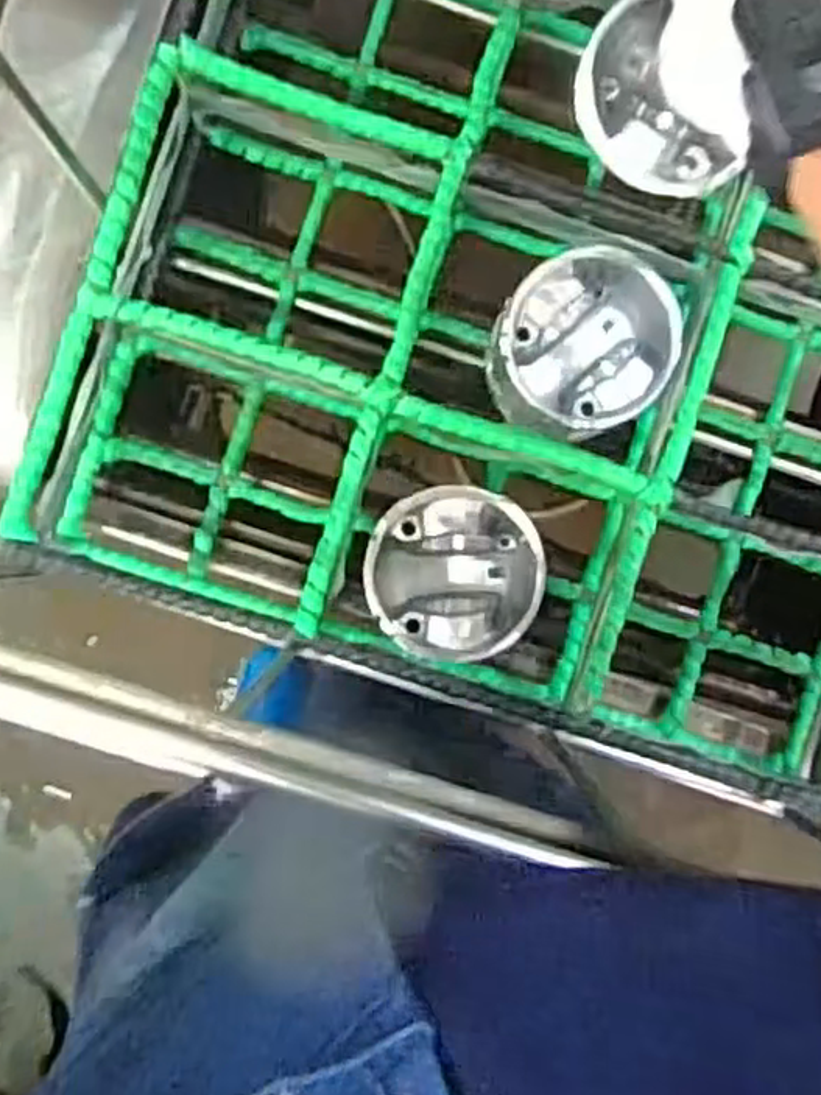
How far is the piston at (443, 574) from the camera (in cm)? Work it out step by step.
Opposite edges: (361, 574), (546, 574)
Physical size ≈ 10.1 cm
Size in the image = 546 − 361 = 185 px
Focal length ≈ 1040 px
Distance = focal length × physical size ÷ size in the image = 1040 × 10.1 ÷ 185 = 56.8 cm
